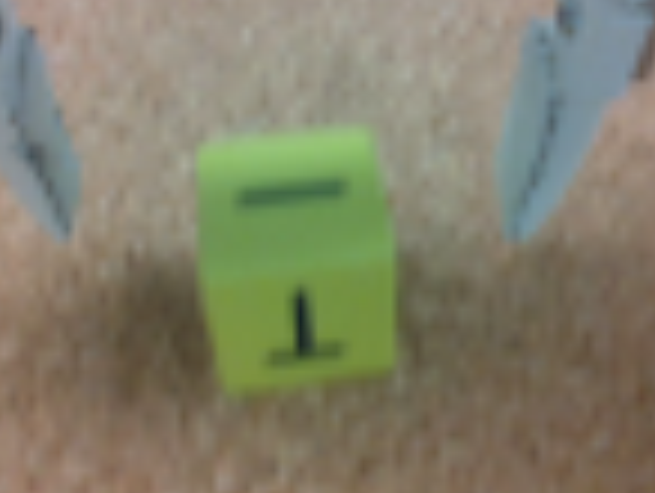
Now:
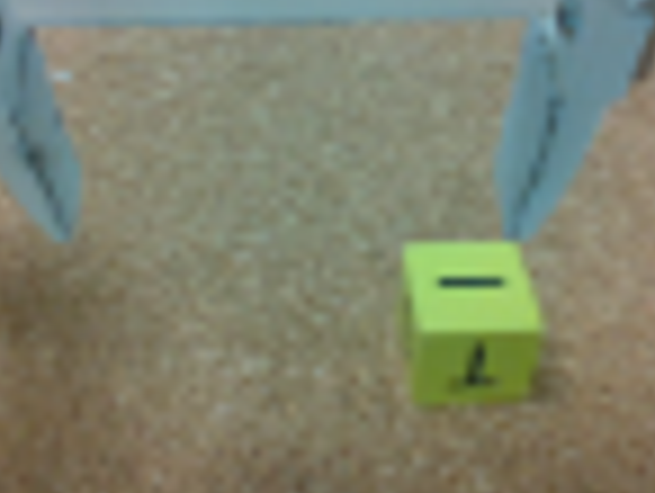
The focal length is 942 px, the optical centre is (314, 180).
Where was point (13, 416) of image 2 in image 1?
out of view
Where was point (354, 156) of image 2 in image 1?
[193, 51]
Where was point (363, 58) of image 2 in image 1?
out of view
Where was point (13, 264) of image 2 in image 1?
out of view
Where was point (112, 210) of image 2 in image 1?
out of view
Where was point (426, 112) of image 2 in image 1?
out of view
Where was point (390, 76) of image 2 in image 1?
out of view
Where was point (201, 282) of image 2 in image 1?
out of view
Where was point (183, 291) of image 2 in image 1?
out of view
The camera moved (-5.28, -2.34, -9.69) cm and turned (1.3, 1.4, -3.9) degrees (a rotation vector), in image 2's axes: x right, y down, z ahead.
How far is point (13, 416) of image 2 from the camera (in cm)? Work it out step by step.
Match in image 1: out of view, so can't triangulate
Depth ≈ 27.6 cm
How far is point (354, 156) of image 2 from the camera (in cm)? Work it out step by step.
Match in image 1: (193, 51)
Lens distortion: small
Without the rotation = (193, 51) rotated by (-1.3, -1.4, 3.9) degrees = (178, 64)
Disparity in x = 178 − 354 = -176 px
Pixels from centre = 178 − 314 = -136 px
Depth = (focal length × move right − pixels from centre × move ahead) ÷ disparity = (942 × (-5.28) − (-136) × (-9.69)) ÷ (-176) = (-4973.76 − 1317.84) ÷ (-176) = -6291.6 ÷ (-176) = 35.7 cm
